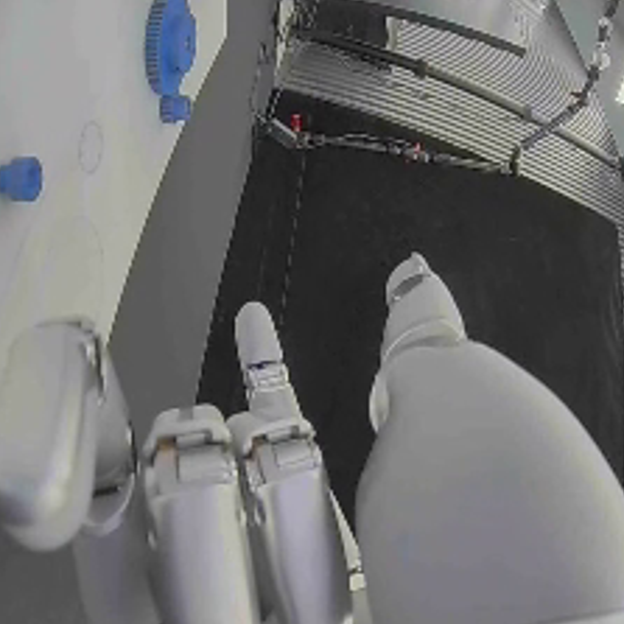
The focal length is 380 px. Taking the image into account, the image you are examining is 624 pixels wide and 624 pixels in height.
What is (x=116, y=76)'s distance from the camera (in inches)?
7.94

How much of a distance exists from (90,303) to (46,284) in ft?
0.175

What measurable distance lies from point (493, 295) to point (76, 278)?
94.1cm

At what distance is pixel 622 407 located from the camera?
879mm

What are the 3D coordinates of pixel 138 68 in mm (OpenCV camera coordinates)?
(-119, -130, 225)

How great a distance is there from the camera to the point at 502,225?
0.986 m

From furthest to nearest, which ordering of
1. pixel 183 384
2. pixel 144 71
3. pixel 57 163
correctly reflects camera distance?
pixel 183 384 > pixel 144 71 > pixel 57 163

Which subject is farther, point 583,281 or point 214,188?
point 583,281

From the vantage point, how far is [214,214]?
20.88 inches

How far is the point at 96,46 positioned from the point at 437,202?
92.7 centimetres

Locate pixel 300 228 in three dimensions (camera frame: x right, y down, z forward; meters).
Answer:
(-0.029, -0.164, 0.920)

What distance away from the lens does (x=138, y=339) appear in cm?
31.9

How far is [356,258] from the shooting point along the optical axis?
2.948 feet

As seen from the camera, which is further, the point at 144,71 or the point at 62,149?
the point at 144,71

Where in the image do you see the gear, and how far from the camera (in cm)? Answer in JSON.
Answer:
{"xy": [169, 37], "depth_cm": 23.1}

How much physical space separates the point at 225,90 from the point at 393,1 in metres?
0.308

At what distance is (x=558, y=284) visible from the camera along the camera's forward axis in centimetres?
96.1

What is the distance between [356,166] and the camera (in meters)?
0.976
